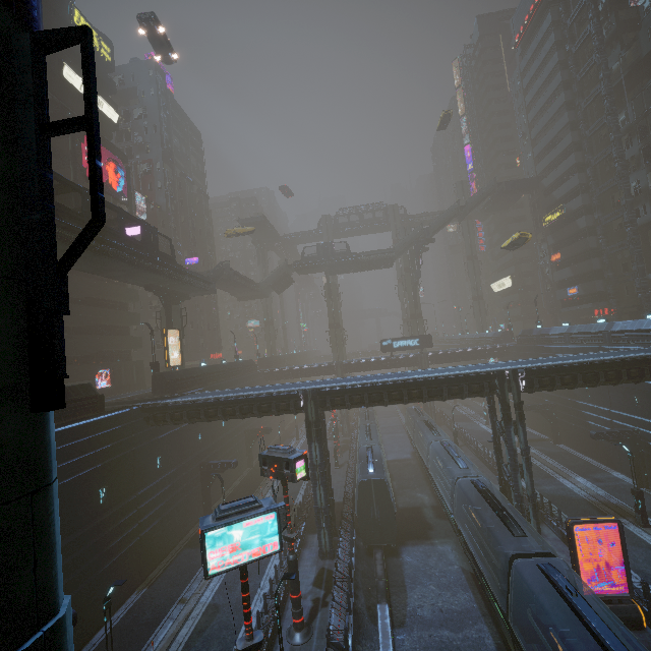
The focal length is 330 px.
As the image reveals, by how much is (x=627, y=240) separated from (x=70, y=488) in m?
58.1

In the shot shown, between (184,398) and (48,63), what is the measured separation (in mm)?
36689

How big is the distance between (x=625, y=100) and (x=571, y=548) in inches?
2170

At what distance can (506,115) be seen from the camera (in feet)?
236

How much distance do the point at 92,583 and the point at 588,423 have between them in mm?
43802

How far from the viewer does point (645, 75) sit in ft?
127

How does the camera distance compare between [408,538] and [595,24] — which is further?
[595,24]

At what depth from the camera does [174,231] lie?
167 ft

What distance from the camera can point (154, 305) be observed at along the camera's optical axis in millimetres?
48219

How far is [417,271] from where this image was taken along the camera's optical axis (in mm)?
55906

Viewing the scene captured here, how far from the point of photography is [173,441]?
28047 mm

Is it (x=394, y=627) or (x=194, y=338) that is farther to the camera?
(x=194, y=338)

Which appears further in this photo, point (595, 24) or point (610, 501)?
point (595, 24)

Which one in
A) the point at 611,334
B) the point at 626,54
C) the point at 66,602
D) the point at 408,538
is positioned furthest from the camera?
the point at 626,54

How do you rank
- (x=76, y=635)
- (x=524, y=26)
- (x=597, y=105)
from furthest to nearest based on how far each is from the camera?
(x=524, y=26)
(x=597, y=105)
(x=76, y=635)

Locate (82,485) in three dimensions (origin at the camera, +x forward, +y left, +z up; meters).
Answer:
(18.72, 13.95, -9.21)

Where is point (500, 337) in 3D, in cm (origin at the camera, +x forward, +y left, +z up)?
(5488, -2958, -197)

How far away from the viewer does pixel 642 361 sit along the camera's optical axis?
2061cm

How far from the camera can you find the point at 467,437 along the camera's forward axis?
44.0 metres

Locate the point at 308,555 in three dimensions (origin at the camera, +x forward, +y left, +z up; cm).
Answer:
(2339, 121, -1656)

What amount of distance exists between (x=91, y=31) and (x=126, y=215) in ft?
90.9

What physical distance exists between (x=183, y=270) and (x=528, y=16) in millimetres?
63945

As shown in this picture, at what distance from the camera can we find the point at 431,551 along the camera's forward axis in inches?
945
